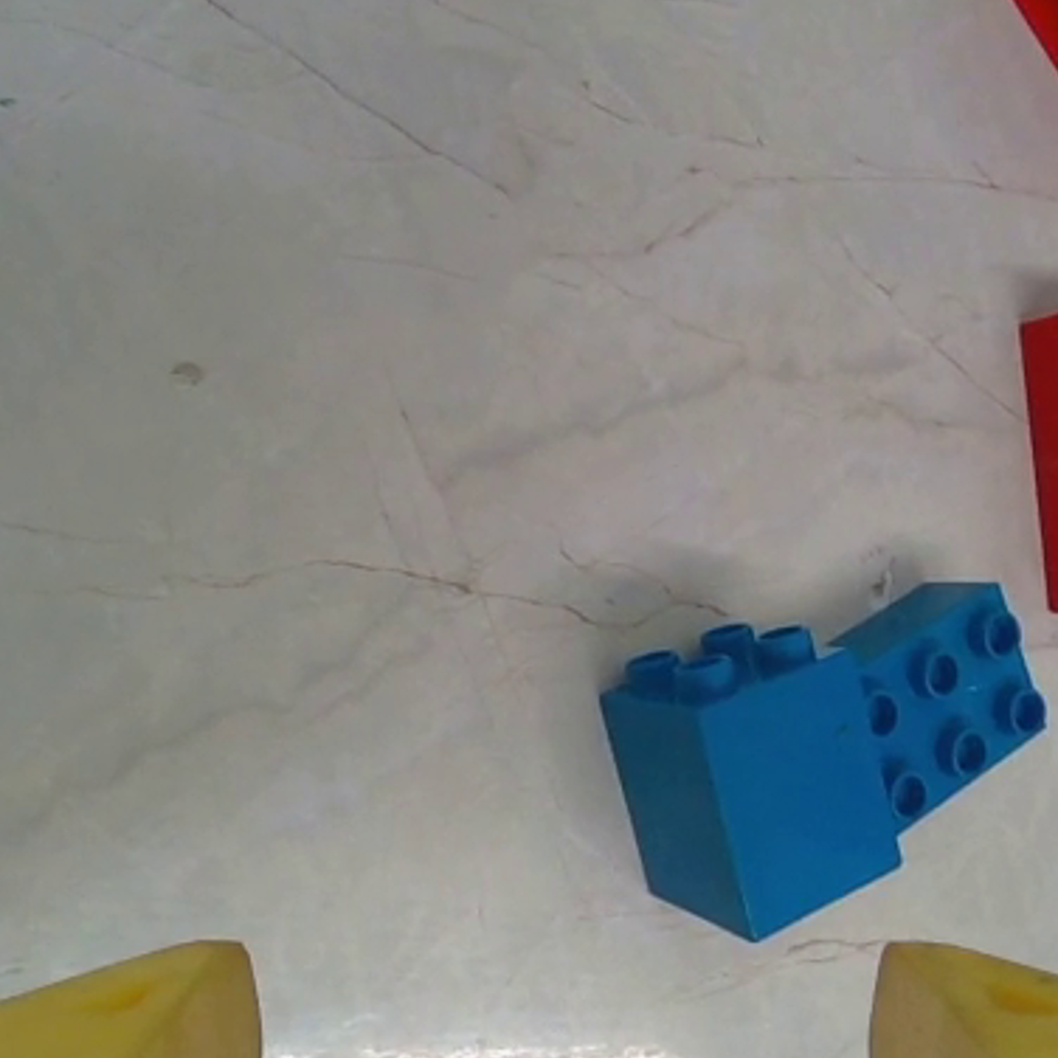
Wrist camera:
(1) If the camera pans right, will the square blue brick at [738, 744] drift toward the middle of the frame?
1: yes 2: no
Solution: 1: yes
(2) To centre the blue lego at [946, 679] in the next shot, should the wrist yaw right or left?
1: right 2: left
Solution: 1: right
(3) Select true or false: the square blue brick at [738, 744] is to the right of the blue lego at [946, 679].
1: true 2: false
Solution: 2: false
